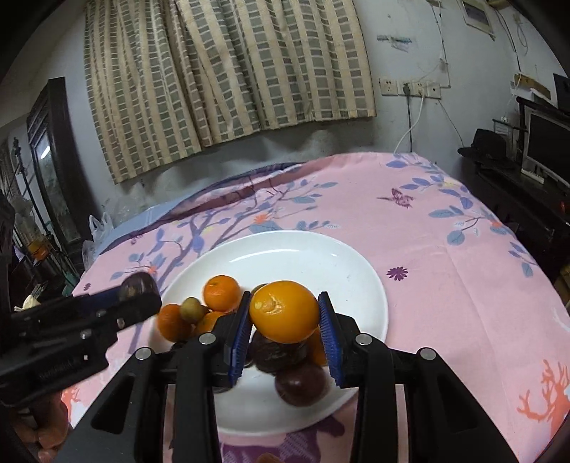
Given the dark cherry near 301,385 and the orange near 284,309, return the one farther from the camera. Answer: the dark cherry
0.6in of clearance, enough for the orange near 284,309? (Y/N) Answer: N
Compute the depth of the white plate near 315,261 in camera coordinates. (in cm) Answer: 27.4cm
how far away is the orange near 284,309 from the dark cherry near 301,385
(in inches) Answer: 3.0in
